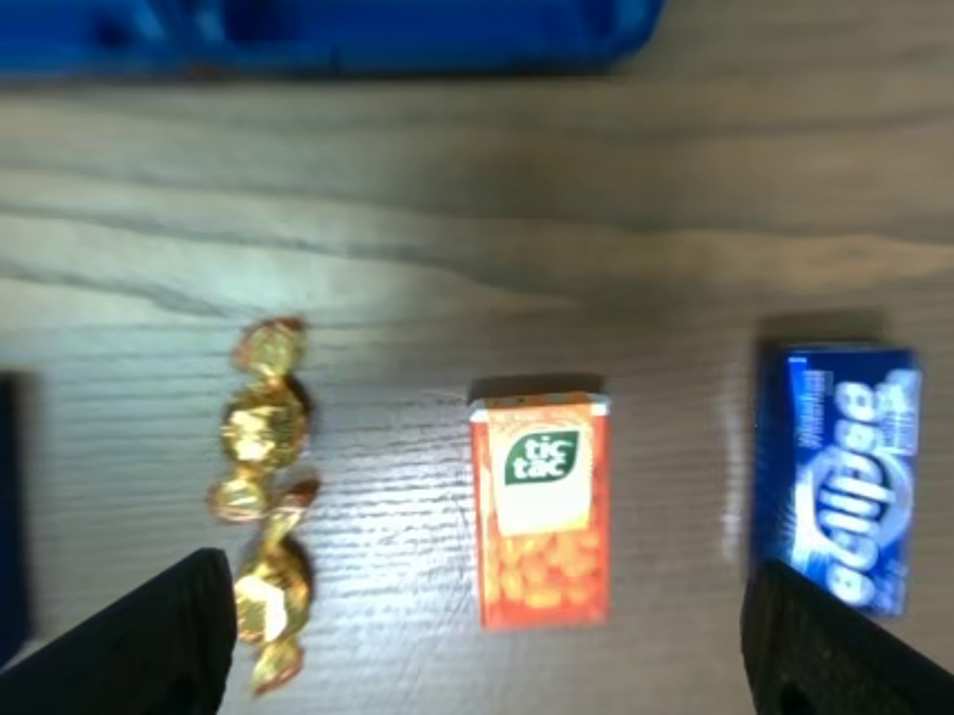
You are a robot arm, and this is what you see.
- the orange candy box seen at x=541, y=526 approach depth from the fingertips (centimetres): 8.6
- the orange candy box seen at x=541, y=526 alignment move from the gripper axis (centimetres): right by 1.3, then down by 6.1
